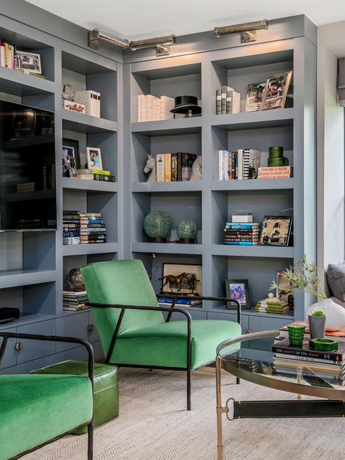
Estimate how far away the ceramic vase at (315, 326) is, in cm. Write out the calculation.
Endpoints: (317, 311), (319, 338)
Real size ≈ 12.6 cm
Size in the image = √((319 − 317)² + (338 − 311)²) = 27 px
Focal length ≈ 570 px
Depth = focal length × real size / size in the image = 570 × 12.6 / 27 = 266.0 cm
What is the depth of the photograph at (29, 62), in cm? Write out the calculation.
Endpoints: (16, 62), (41, 62)
Real size ≈ 17.2 cm
Size in the image = 41 − 16 = 25 px
Depth = focal length × real size / size in the image = 570 × 17.2 / 25 = 392.2 cm
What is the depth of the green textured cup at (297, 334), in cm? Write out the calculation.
Endpoints: (296, 323), (296, 346)
Real size ≈ 10.3 cm
Size in the image = 346 − 323 = 23 px
Depth = focal length × real size / size in the image = 570 × 10.3 / 23 = 255.3 cm
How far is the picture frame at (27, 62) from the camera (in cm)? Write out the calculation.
Endpoints: (16, 62), (41, 62)
Real size ≈ 17.2 cm
Size in the image = 41 − 16 = 25 px
Depth = focal length × real size / size in the image = 570 × 17.2 / 25 = 392.2 cm
